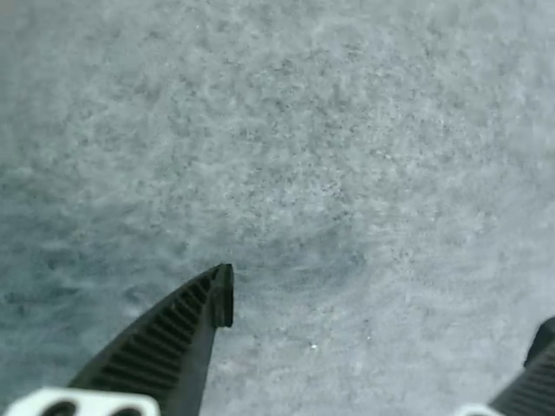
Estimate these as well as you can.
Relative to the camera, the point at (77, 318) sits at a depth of 0.131 m.
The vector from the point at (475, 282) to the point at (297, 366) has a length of 0.081 m.
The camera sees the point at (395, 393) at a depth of 0.148 m.
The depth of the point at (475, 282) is 0.163 m.
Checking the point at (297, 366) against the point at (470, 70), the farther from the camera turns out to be the point at (470, 70).
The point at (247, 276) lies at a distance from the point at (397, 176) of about 0.074 m.
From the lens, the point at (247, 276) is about 0.144 m away.
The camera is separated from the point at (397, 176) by 0.163 m.
